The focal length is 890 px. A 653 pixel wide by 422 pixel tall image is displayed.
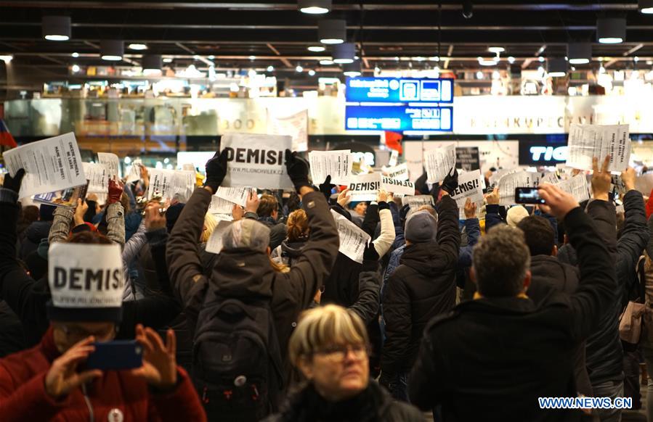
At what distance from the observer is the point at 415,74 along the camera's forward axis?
2053 centimetres

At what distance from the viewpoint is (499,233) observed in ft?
10.0

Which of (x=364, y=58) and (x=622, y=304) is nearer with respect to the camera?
(x=622, y=304)

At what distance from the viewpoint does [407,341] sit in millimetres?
5535

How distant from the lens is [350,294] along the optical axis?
598 centimetres

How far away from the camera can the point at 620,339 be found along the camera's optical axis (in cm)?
565

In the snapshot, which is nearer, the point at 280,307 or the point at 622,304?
the point at 280,307

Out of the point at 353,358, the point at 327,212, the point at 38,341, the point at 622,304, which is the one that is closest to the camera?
the point at 353,358

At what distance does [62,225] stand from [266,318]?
1.94m

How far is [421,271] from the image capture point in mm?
5516

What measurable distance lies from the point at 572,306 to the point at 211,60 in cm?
2118

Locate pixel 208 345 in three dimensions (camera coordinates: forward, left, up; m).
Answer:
(3.53, 0.47, -0.53)

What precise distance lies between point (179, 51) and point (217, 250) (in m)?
19.3

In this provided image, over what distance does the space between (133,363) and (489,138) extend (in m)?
19.2

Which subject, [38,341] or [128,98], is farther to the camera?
[128,98]

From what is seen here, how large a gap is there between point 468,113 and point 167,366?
1898 centimetres

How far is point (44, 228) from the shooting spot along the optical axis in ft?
24.2

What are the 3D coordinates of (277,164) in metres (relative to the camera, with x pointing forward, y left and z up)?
(4.58, 0.25, 0.24)

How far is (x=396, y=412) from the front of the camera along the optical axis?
2443 millimetres

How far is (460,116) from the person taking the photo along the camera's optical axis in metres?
20.8

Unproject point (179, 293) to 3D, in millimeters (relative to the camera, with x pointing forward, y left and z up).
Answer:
(3840, 634, -356)

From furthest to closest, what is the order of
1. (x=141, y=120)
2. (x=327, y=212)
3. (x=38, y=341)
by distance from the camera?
1. (x=141, y=120)
2. (x=327, y=212)
3. (x=38, y=341)

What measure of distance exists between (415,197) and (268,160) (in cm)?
408
